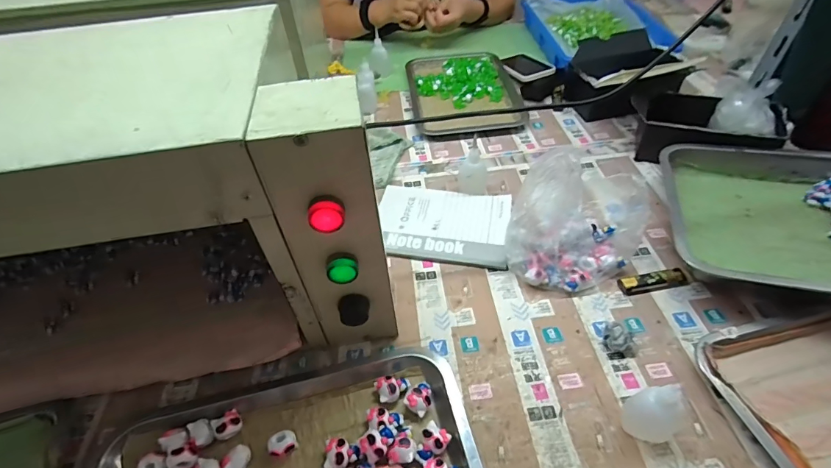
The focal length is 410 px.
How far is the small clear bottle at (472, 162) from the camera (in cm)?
62.4
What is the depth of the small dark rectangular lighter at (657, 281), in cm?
51.8
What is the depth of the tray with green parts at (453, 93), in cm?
87.8
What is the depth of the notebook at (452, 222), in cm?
60.9
